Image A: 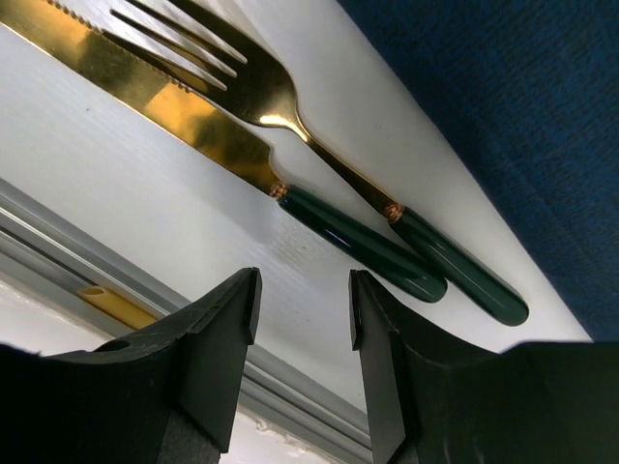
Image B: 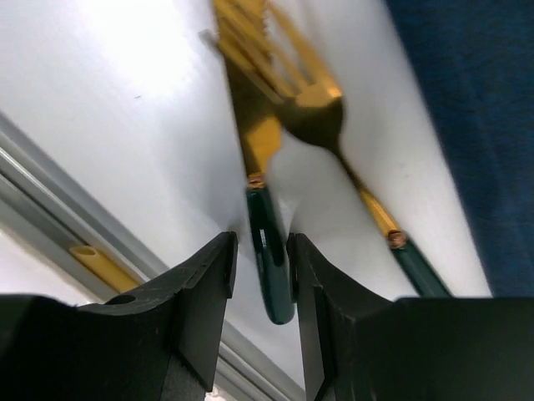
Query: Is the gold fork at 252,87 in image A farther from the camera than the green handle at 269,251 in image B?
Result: no
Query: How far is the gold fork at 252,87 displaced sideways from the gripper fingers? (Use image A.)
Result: left by 16 millimeters
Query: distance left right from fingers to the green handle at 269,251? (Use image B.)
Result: right by 4 millimeters
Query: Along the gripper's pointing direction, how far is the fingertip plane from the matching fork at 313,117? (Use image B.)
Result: 15 millimeters
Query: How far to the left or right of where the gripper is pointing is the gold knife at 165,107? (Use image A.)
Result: left by 46 millimeters
